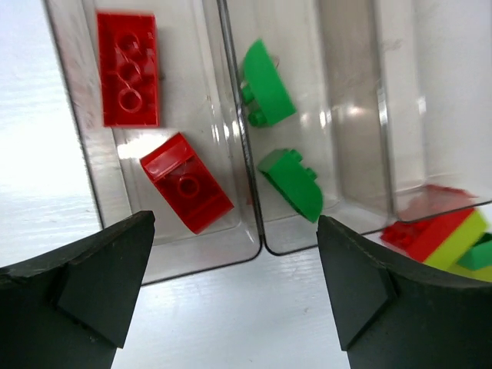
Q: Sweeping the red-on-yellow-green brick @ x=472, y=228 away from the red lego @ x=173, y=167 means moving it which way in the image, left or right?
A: right
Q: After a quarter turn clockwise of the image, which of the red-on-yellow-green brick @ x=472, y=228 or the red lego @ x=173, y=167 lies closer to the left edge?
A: the red-on-yellow-green brick
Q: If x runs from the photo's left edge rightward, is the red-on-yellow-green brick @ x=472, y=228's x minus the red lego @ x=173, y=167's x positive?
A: yes
